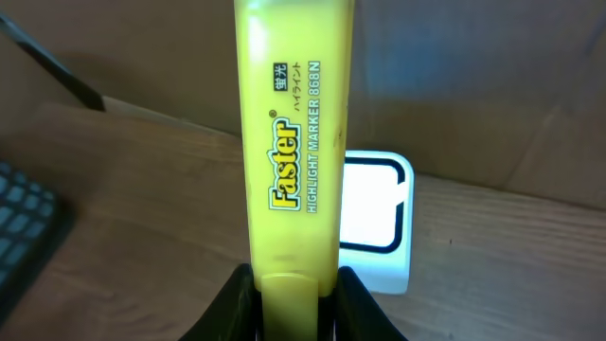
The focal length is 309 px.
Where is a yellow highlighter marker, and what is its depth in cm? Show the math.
Location: (295, 142)
Edge pixels: (245, 170), (341, 170)
Span in the image = 341 - 245 = 96 px
Physical span: about 2.3 cm
Distance from the camera = focal length * physical span / span in the image = 309 * 2.3 / 96 = 7.4 cm
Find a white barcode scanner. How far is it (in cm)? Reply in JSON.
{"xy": [376, 213], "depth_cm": 28.5}
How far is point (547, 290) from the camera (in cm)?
27.8
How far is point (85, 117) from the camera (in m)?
0.615
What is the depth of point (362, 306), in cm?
6.6
